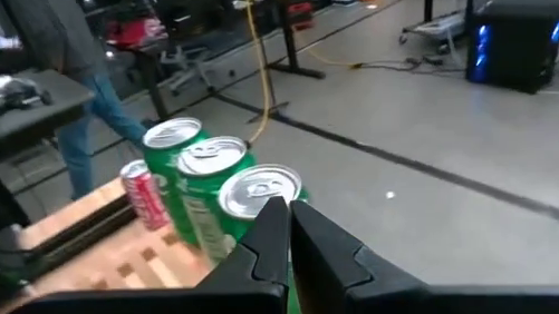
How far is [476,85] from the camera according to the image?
266.3 centimetres

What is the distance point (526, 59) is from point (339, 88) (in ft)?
4.157

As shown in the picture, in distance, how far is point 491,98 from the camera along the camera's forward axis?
8.107 ft

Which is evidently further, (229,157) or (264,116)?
(264,116)

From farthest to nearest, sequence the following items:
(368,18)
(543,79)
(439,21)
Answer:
(368,18), (439,21), (543,79)

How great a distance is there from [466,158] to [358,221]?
0.750 m

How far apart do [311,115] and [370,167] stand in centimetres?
78.4

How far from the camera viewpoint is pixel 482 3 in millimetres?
2510

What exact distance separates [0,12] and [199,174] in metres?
0.887

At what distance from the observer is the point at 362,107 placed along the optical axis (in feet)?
8.830

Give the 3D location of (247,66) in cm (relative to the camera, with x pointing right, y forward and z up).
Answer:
(-34.6, 379.0, 96.4)

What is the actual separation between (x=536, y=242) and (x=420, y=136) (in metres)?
0.903

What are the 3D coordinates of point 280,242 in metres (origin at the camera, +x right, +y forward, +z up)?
(0.000, 0.076, -0.018)

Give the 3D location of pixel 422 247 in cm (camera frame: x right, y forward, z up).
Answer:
(61.3, 158.8, -39.1)

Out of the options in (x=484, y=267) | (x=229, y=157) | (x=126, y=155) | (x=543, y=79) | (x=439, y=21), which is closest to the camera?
(x=229, y=157)

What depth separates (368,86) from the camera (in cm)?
294.2

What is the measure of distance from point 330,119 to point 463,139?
0.861 m

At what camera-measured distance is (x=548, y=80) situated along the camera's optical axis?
95.80 inches

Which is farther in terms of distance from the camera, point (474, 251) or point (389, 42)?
point (389, 42)

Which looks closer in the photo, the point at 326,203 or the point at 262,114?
the point at 326,203

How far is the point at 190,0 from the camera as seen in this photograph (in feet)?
7.191

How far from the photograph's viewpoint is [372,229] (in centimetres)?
171.8

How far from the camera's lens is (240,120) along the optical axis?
9.333 ft
